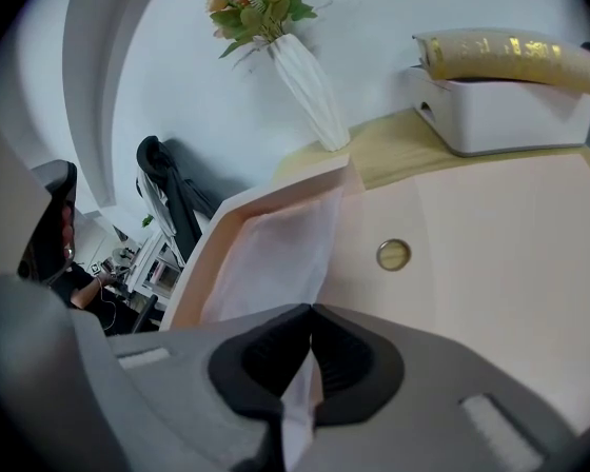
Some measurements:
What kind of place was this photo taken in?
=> Indoors, in a white-walled room
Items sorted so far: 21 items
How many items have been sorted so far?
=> So far, 21 items have been sorted.
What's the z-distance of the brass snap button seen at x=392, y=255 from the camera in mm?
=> 123
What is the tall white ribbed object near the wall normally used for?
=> It is a vase, normally used for holding and displaying flowers.
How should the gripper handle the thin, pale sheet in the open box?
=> Pinch it lightly by an edge and lift slowly so it doesn't tear or crumple.
